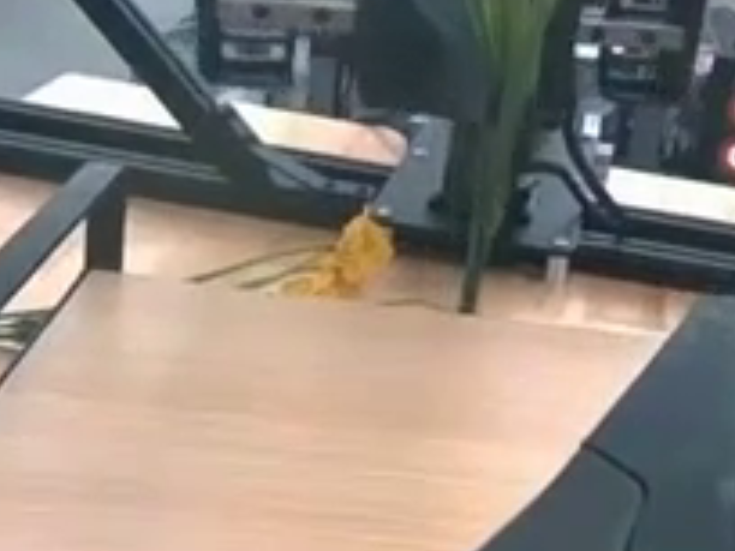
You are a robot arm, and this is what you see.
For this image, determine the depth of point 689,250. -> 71.7 centimeters
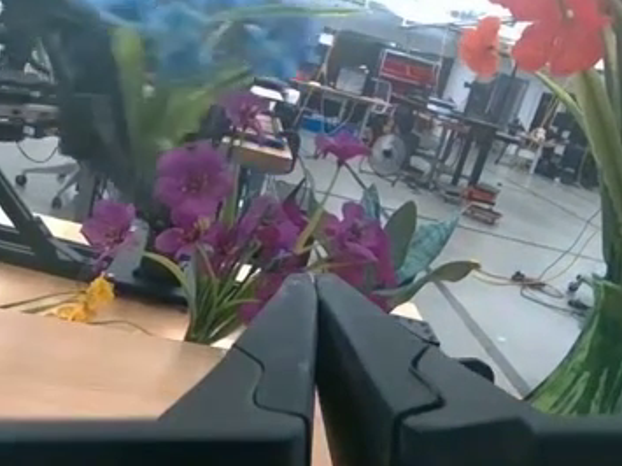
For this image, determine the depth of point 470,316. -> 314.9 centimeters
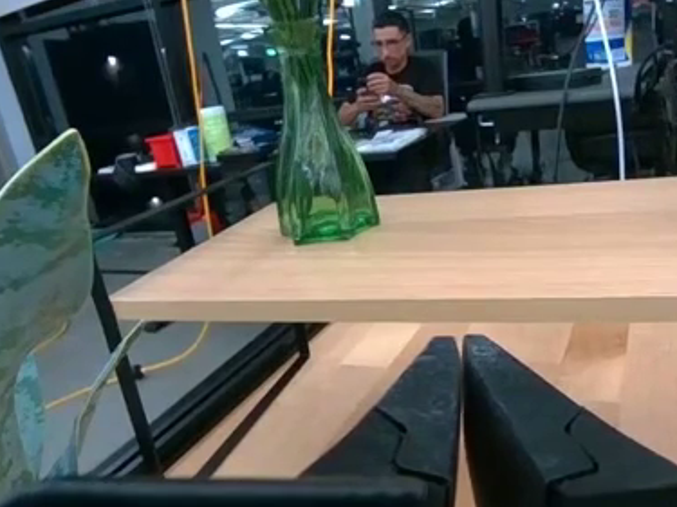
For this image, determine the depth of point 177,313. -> 31.1 centimeters
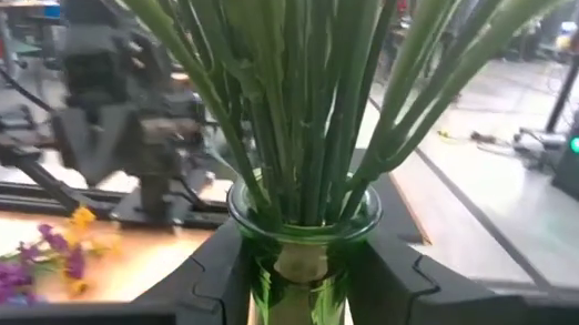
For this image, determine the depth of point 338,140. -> 7.5 centimeters
